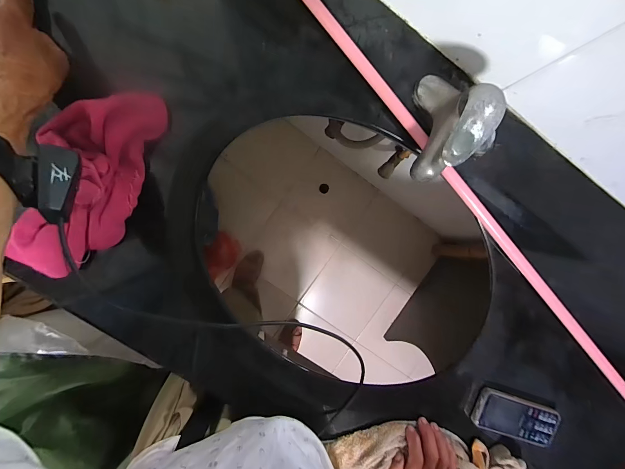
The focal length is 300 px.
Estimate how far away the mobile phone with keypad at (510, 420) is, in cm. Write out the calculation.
Endpoints: (474, 404), (557, 431)
Physical size ≈ 13.3 cm
Apparent size = sqrt((557 - 474)^2 + (431 - 404)^2) = 87 px
Depth = focal length * physical size / apparent size = 300 * 13.3 / 87 = 45.9 cm
